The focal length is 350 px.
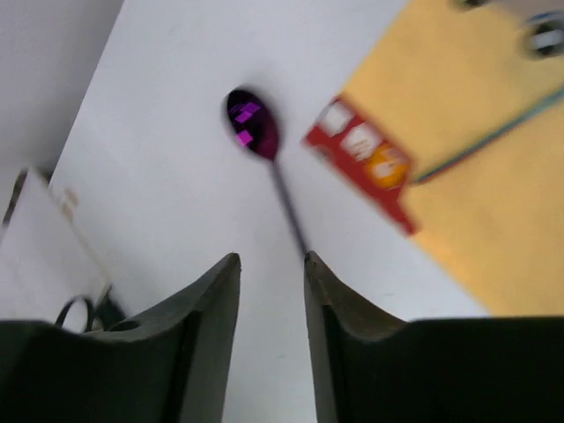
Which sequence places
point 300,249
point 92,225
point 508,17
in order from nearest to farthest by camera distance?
point 508,17 < point 300,249 < point 92,225

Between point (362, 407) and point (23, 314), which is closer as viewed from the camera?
point (362, 407)

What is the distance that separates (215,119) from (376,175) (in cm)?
13.9

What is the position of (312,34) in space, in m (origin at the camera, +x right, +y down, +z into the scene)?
(0.019, -0.121, 0.233)

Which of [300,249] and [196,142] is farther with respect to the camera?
[196,142]

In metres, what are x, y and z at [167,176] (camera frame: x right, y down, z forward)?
(-0.104, -0.034, 0.313)

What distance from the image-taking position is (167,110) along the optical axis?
306 millimetres

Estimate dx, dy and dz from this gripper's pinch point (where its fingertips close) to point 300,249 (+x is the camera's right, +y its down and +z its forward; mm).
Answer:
(18, 7, 103)

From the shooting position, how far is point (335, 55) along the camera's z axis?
0.226 metres

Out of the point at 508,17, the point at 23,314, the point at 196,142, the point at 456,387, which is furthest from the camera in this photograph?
the point at 23,314

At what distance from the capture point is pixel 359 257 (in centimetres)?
23.1

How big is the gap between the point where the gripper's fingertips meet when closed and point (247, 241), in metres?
0.129

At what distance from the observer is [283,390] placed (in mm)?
271

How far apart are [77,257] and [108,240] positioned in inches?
2.03

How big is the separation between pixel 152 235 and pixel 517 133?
296 mm

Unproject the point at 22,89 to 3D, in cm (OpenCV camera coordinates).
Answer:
(-26.5, -12.6, 34.9)

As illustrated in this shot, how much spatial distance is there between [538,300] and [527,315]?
0.010m

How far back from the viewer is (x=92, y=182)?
36.9 centimetres

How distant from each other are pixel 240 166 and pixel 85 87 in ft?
0.802

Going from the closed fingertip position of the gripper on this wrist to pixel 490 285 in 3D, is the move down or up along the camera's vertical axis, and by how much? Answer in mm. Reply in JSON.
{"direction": "down", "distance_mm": 21}

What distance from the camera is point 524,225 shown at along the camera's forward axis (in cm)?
18.3

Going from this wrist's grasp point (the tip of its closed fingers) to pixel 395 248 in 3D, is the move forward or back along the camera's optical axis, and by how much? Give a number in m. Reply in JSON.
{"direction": "forward", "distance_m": 0.069}

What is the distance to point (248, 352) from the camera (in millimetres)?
285

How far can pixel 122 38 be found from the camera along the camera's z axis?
1.066ft

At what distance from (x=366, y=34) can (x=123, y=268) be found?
1.007ft

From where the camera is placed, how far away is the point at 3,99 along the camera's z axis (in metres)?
0.345

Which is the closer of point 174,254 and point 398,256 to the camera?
point 398,256
